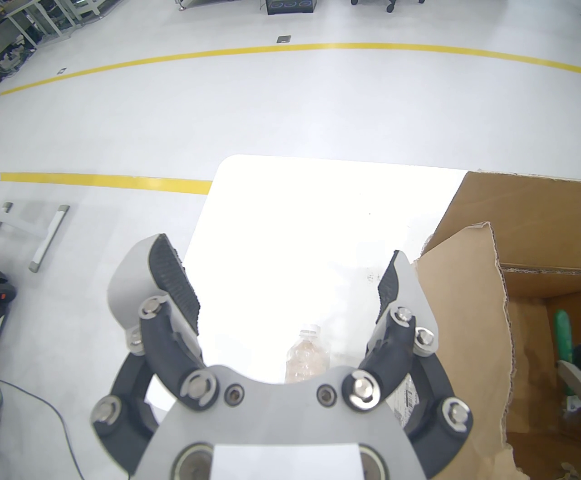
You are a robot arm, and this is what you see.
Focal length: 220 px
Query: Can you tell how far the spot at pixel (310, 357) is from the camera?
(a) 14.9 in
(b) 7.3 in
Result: a
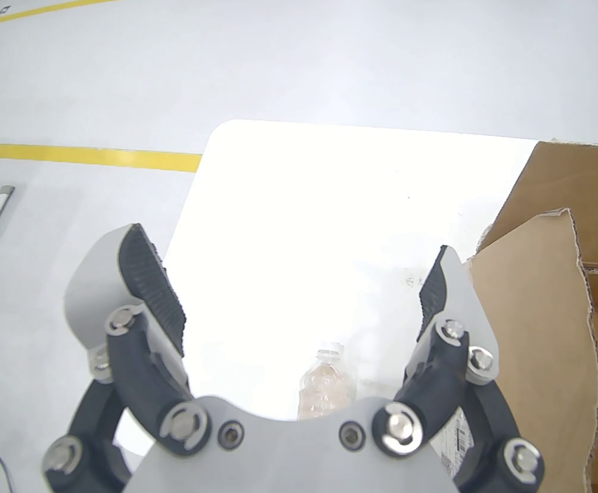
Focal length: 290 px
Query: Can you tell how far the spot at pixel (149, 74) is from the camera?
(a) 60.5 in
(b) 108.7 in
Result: a
